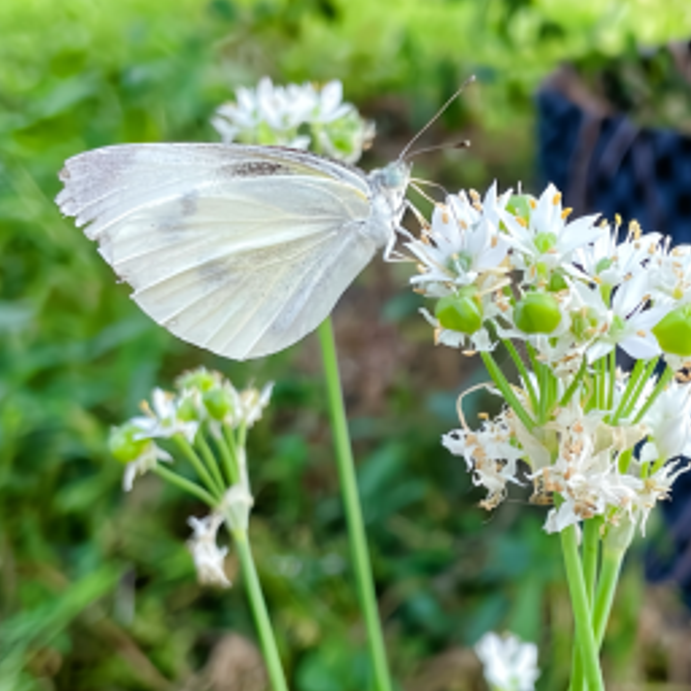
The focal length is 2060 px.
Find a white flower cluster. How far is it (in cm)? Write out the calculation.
Pixel: (573, 349)
Edges: (484, 195), (659, 500)
Apparent span = √((659 − 484)² + (500 − 195)²) = 352 px
True span ≈ 3.8 cm
Distance from the camera = focal length × true span ÷ apparent span = 2060 × 3.8 ÷ 352 = 22.2 cm
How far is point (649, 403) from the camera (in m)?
0.23
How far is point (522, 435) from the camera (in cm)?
22.4
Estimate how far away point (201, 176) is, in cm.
31.8
